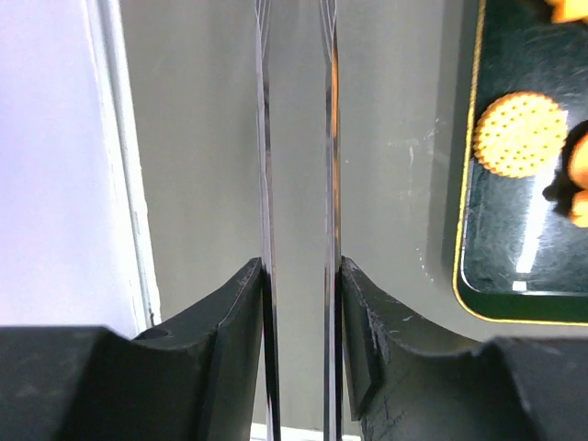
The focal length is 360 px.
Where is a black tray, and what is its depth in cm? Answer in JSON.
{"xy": [521, 256], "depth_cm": 23.6}
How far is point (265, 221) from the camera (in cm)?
25.8
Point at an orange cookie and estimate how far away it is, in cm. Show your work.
Location: (521, 132)
Opposite edges: (507, 175), (534, 92)
Size in the image = √((534 − 507)² + (175 − 92)²) = 87 px
True size ≈ 4.7 cm
Depth = focal length × true size ÷ size in the image = 360 × 4.7 ÷ 87 = 19.4 cm
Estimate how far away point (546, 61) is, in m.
0.200
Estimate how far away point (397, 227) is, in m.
0.246
